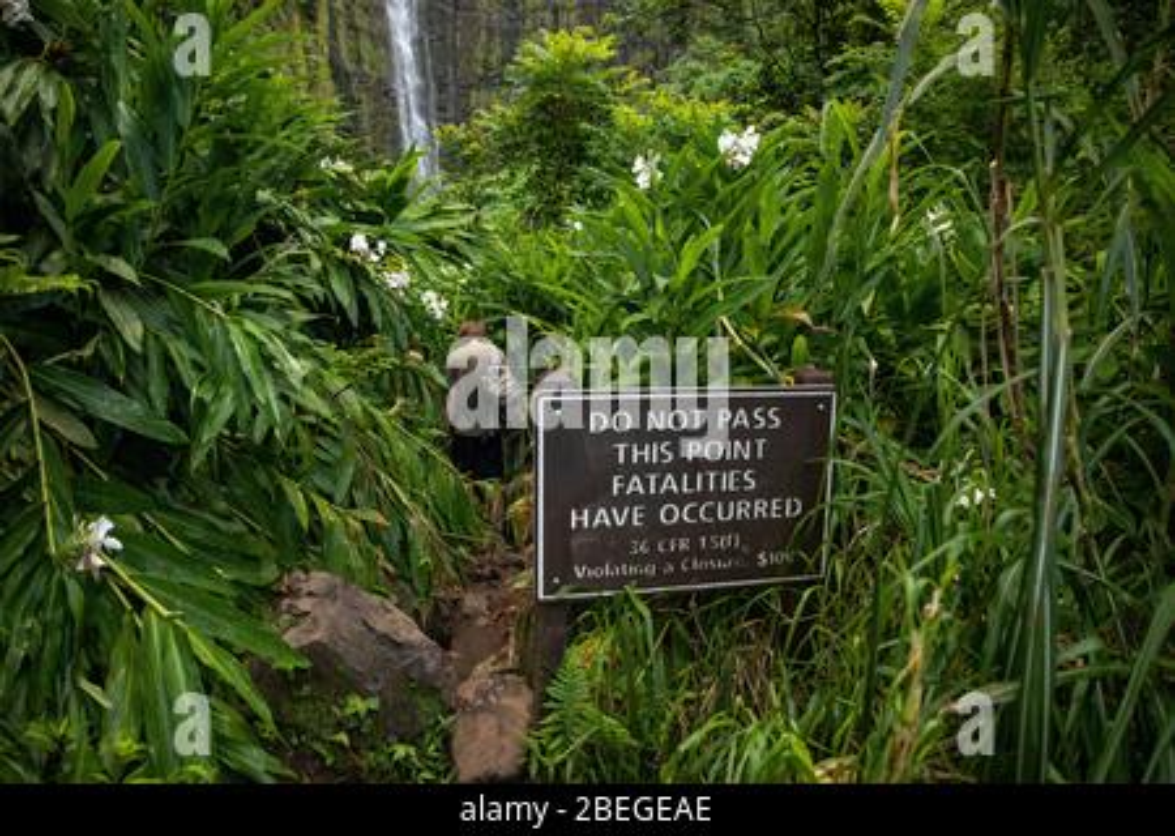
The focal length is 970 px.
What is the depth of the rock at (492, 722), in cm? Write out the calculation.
Edges: (489, 661), (470, 782)
Physical size ≈ 26.4 cm
Size in the image = √((489 − 470)² + (782 − 661)²) = 122 px
Depth = focal length × physical size ÷ size in the image = 970 × 26.4 ÷ 122 = 209.9 cm
